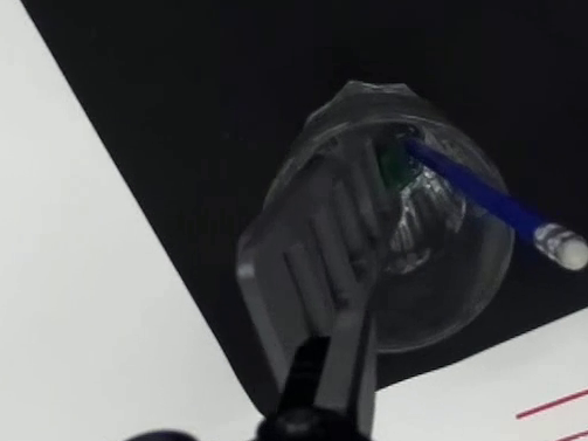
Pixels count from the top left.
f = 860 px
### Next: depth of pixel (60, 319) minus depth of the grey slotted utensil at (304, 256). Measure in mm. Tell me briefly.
182 millimetres more distance.

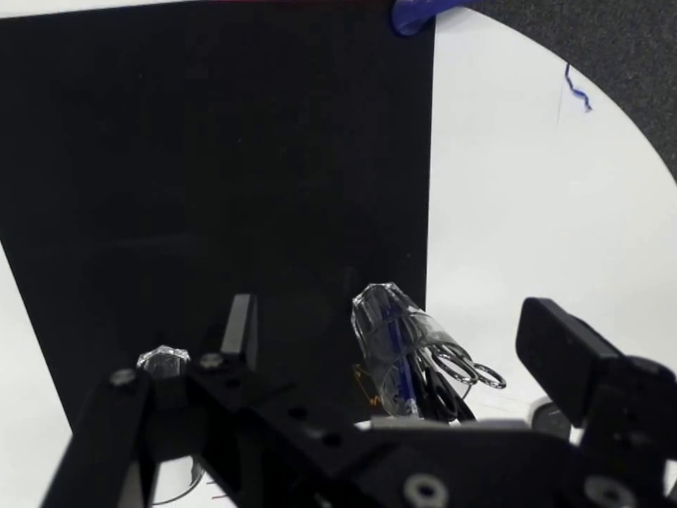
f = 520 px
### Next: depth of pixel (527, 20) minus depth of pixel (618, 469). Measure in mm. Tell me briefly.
1153 millimetres more distance.

